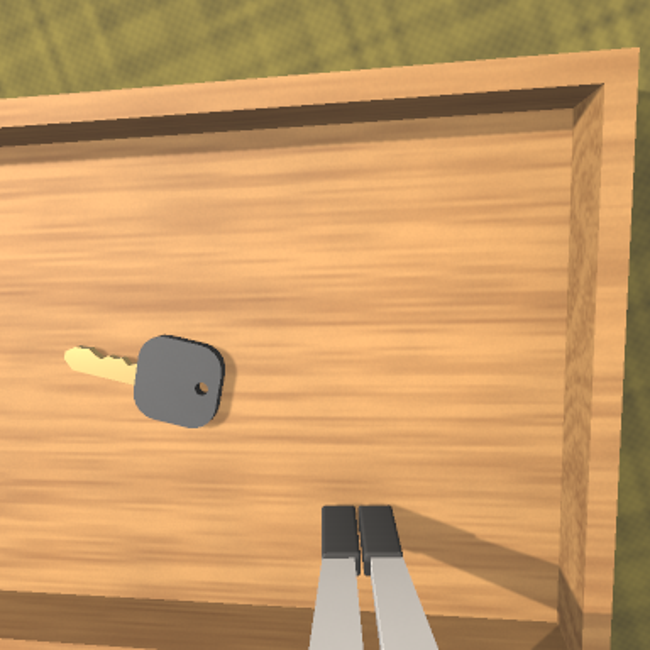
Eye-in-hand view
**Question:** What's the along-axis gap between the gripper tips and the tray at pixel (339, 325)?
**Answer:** roughly 0.6 cm

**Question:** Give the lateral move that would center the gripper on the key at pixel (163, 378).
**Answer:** 5.7 cm to the left

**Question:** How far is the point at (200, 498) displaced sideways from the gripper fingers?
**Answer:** 4.8 cm to the left

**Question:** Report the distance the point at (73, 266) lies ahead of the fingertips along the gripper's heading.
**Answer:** roughly 1.9 cm

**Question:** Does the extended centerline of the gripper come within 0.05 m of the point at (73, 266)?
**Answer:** no

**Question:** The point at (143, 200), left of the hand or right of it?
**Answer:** left

